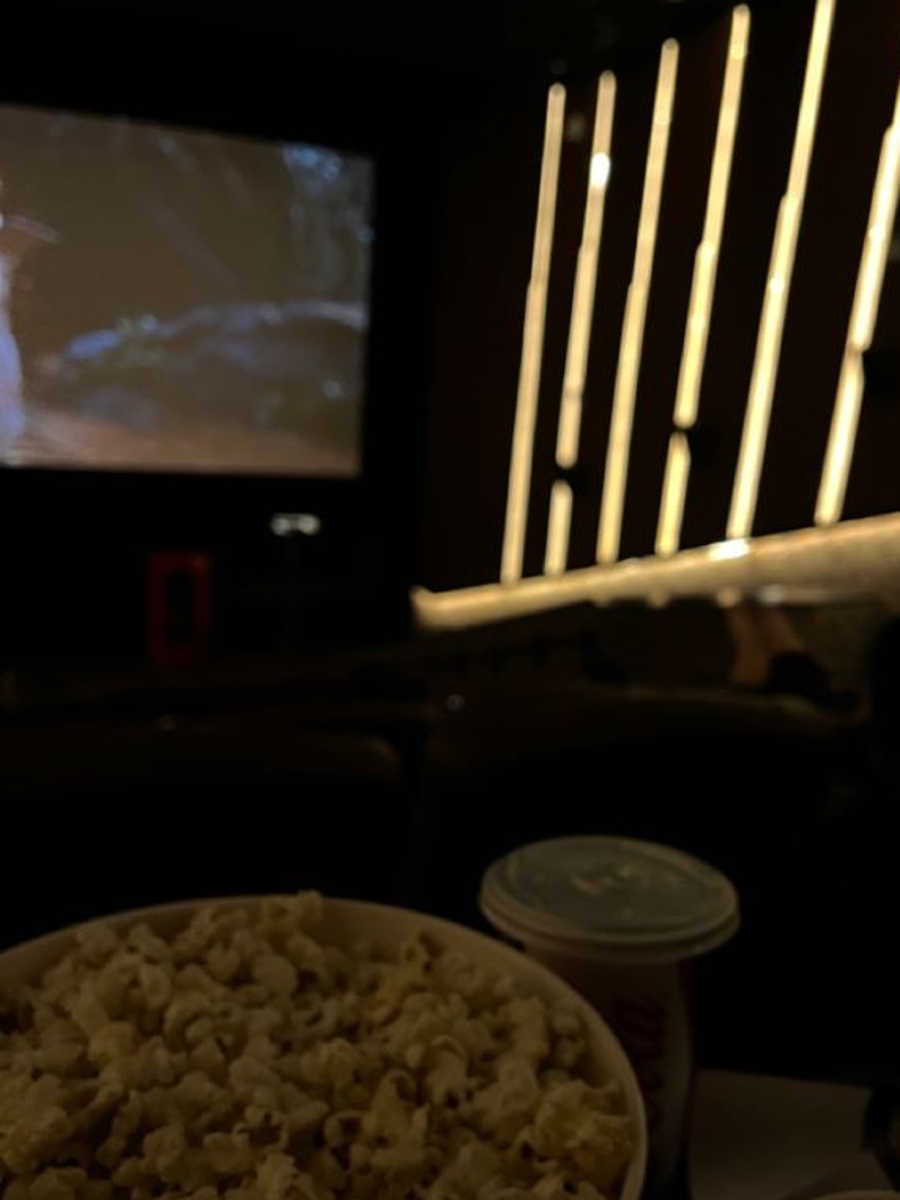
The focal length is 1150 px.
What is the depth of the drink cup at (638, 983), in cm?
64.3
